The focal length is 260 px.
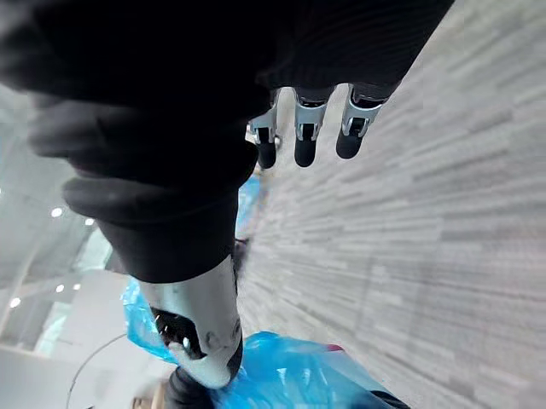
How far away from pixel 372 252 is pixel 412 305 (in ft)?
0.88

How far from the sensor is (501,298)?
0.64 metres

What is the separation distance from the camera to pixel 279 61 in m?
0.06

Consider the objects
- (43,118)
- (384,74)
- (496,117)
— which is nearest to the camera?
(43,118)

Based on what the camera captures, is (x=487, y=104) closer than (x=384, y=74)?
No

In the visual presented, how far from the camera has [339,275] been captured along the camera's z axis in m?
1.23

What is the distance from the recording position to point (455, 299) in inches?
29.04

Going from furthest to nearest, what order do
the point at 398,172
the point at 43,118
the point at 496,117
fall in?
the point at 398,172 → the point at 496,117 → the point at 43,118

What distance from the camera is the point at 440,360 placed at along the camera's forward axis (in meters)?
0.72

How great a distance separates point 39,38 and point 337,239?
4.425 ft

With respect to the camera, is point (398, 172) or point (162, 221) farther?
point (398, 172)

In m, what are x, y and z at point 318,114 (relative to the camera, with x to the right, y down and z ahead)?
(0.027, -0.051, 0.132)

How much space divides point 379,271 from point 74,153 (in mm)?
1098

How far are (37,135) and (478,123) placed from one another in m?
1.09

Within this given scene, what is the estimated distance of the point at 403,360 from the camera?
825 mm

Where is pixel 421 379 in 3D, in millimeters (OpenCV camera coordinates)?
(457, 488, 755)

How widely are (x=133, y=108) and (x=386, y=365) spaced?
1.07 metres

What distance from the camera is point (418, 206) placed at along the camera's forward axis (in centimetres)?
93.5

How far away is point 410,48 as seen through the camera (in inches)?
2.65

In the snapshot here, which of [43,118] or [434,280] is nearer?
[43,118]

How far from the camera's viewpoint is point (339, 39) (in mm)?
62

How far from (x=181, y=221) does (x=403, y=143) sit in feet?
4.04

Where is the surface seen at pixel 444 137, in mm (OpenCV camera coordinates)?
(634, -274, 922)
